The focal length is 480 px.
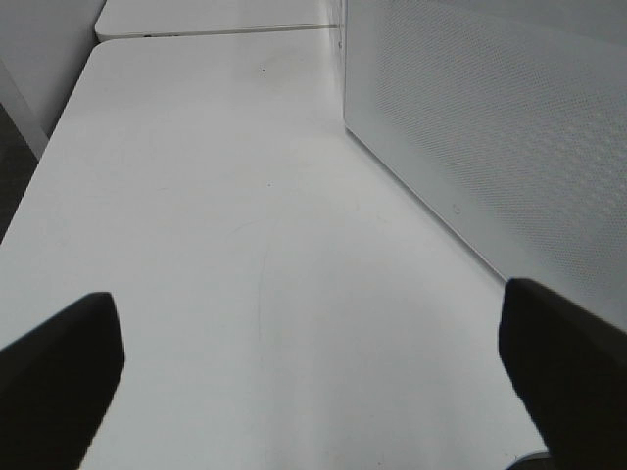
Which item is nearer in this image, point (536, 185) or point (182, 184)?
point (536, 185)

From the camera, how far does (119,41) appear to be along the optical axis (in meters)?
0.707

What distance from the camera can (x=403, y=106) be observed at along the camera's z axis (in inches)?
17.18

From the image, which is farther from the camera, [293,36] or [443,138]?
[293,36]

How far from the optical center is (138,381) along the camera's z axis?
1.231ft

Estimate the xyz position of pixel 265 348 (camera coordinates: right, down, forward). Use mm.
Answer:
(-37, 108, 389)

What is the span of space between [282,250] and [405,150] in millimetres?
151

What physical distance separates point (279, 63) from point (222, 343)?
16.01 inches

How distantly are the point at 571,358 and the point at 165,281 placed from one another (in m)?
0.387

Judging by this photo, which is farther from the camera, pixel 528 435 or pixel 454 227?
pixel 454 227

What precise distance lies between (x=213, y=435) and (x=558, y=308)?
0.308 meters

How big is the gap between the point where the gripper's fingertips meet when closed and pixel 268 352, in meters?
0.279

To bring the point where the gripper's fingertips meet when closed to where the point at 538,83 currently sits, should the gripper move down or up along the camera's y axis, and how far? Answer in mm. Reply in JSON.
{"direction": "up", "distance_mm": 112}

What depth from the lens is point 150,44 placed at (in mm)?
698

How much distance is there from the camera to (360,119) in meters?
0.516

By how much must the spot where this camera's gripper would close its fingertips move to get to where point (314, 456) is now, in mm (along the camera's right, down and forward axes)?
(2, 136, 215)

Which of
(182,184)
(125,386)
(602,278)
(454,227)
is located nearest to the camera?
(602,278)

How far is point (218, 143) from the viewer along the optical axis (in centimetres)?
55.5

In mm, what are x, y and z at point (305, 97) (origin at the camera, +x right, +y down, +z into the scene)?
(-8, -145, 605)

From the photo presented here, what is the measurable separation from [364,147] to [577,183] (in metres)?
0.264

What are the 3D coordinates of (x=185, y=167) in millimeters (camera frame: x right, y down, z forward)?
(-138, -50, 529)

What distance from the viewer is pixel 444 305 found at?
1.342ft

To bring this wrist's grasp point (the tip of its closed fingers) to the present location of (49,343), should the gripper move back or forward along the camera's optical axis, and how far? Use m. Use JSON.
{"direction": "back", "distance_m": 0.028}

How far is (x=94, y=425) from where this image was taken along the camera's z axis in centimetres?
10.8

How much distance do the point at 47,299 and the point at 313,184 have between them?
0.879 feet

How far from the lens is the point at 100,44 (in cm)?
70.2

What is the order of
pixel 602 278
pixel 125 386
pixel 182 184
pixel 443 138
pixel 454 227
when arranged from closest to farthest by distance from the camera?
pixel 602 278
pixel 125 386
pixel 443 138
pixel 454 227
pixel 182 184
